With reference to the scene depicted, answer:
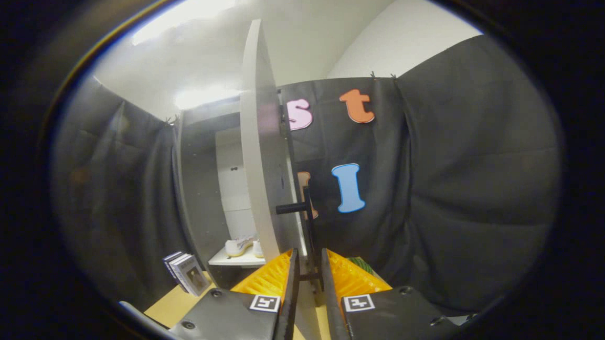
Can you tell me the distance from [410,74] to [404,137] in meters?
0.487

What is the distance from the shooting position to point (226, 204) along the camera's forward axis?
29.45 inches

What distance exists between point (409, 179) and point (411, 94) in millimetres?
615

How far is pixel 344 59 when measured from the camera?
179.0cm

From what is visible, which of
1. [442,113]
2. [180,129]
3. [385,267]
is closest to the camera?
[180,129]

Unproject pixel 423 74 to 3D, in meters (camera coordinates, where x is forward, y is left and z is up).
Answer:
(0.631, -0.654, 0.641)

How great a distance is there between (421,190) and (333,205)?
533mm

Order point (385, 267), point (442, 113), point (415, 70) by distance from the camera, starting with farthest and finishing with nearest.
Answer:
point (385, 267)
point (415, 70)
point (442, 113)

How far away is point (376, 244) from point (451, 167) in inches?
27.20

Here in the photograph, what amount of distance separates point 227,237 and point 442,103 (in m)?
1.284

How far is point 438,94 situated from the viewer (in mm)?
580

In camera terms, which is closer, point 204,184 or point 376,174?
point 204,184

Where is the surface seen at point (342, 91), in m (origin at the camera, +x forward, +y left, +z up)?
(1.010, -0.252, 0.607)

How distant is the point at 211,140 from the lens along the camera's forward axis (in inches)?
28.30

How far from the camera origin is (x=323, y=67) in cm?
223.4

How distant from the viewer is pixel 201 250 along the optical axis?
43.7 centimetres

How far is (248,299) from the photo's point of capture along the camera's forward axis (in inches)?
2.20

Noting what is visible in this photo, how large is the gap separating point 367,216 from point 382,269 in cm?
51.0

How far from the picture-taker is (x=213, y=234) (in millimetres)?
564

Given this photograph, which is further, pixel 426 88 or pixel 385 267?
pixel 385 267

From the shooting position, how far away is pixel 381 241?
2.977 feet

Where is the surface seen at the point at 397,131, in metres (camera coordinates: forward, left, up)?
(0.896, -0.564, 0.278)

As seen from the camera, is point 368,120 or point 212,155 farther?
point 368,120
